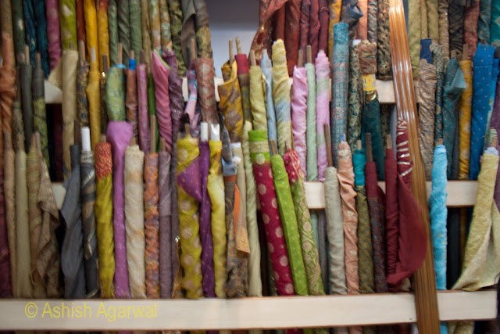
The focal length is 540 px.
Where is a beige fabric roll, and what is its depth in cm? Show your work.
Pixel: (134, 220)
Edges: (131, 146), (137, 296)
Size in the image = √((137 - 131)² + (296 - 146)²) = 150 px
Real size ≈ 70.0 cm
Depth = focal length · real size / size in the image = 540 · 70.0 / 150 = 252.0 cm
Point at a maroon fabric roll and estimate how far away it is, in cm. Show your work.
Pixel: (391, 214)
Edges: (390, 149), (393, 291)
Size in the image = √((393 - 390)² + (291 - 149)²) = 142 px
Real size ≈ 68.3 cm
Depth = focal length · real size / size in the image = 540 · 68.3 / 142 = 259.7 cm
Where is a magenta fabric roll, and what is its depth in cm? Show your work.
Pixel: (119, 148)
Edges: (117, 121), (120, 296)
Size in the image = √((120 - 117)² + (296 - 121)²) = 175 px
Real size ≈ 81.9 cm
Depth = focal length · real size / size in the image = 540 · 81.9 / 175 = 252.7 cm
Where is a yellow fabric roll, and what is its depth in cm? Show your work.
Pixel: (190, 223)
Edges: (185, 138), (193, 298)
Size in the image = √((193 - 185)² + (298 - 138)²) = 160 px
Real size ≈ 73.7 cm
Depth = focal length · real size / size in the image = 540 · 73.7 / 160 = 248.7 cm
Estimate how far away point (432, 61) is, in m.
2.77
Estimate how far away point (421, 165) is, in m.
2.68
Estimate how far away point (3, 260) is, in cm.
250.5
